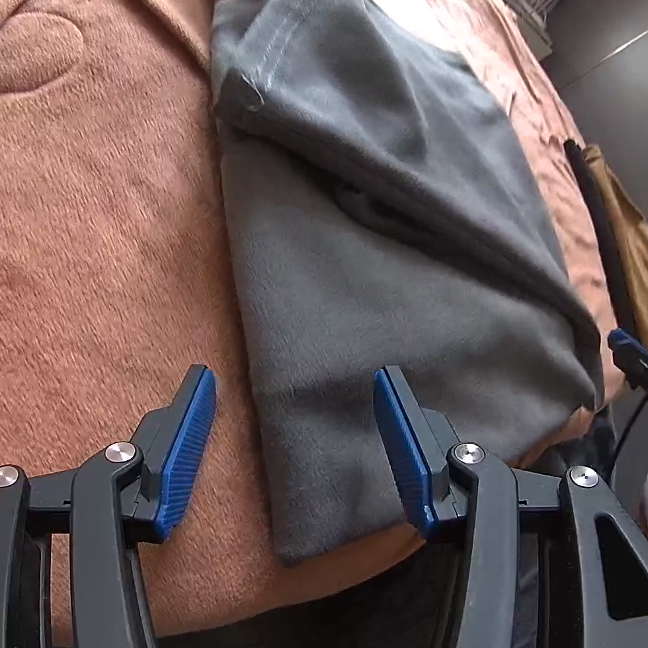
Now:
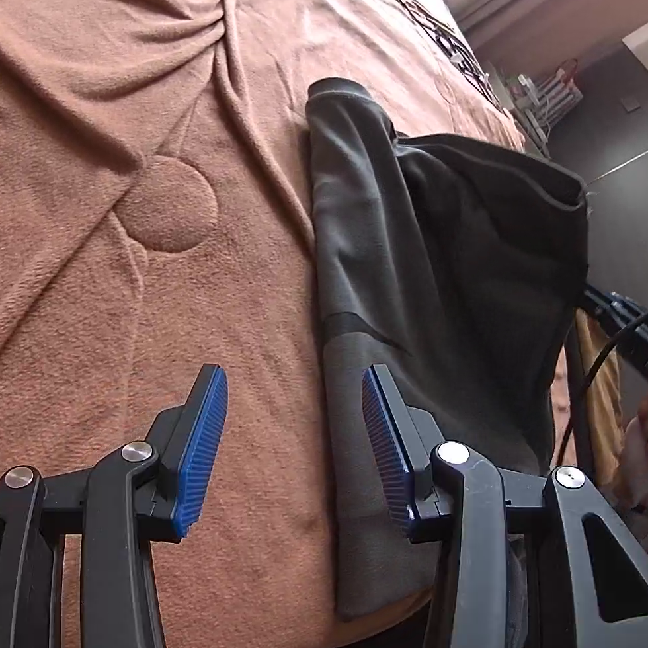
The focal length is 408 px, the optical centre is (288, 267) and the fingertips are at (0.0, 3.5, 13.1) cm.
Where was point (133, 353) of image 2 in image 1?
out of view
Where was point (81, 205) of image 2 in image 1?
out of view
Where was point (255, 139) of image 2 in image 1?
out of view
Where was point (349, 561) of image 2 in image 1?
[276, 466]
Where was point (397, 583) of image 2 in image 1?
[350, 511]
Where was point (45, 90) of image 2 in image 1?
out of view
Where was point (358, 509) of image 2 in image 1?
[279, 387]
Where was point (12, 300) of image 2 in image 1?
out of view
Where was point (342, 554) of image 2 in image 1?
[267, 456]
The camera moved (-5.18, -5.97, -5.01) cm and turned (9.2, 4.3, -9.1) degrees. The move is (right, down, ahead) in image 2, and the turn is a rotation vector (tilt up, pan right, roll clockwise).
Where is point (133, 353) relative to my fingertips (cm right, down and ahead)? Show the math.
In image 1: out of view, so can't triangulate
Estimated depth ≈ 14.9 cm
Right of the camera ≈ -6.1 cm
Down from the camera ≈ 3.4 cm
Offset = (right, down, depth) - fingertips = (-6.1, 3.4, 14.9) - (0.0, 3.5, 13.1) = (-6.1, -0.1, 1.8) cm
Would the fingertips close on that exact spot? no
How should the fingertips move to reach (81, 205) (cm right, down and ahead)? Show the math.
In image 1: out of view, so can't triangulate
Estimated depth ≈ 15.2 cm
Right of the camera ≈ -8.6 cm
Down from the camera ≈ -2.6 cm
Offset = (right, down, depth) - fingertips = (-8.6, -2.6, 15.2) - (0.0, 3.5, 13.1) = (-8.6, -6.1, 2.1) cm
Would the fingertips close on that exact spot? no
